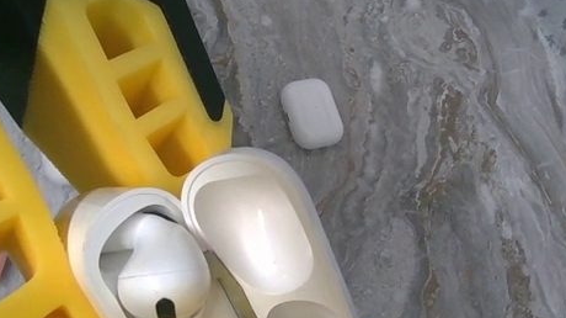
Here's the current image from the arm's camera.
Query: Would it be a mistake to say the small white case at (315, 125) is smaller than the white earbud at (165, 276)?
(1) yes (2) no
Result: (1)
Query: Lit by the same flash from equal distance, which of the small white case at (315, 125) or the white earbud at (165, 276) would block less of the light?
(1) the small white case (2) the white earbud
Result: (2)
